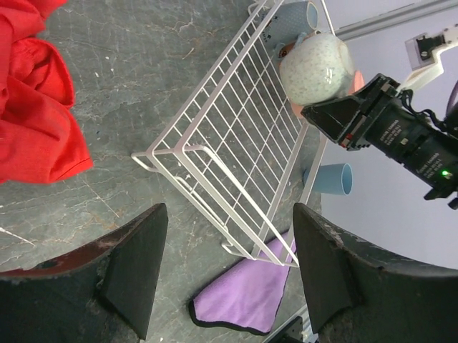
> Set the gripper width for the speckled cream handled mug at 317,71: how wide is it? Answer in a sentence.
From the image, the width of the speckled cream handled mug at 317,71 is estimated at 3.9 in.
> If you measured from the camera, would the light-blue cup at 334,178 or the speckled cream handled mug at 317,71 be closer? Answer in a sentence.
Comparing how far the light-blue cup at 334,178 and the speckled cream handled mug at 317,71 are from the camera, the nearer is the speckled cream handled mug.
> How far off is the light-blue cup at 334,178 from the speckled cream handled mug at 317,71? Answer in a sentence.
A straight line from the speckled cream handled mug at 317,71 to the light-blue cup at 334,178 would be 13.7 in long.
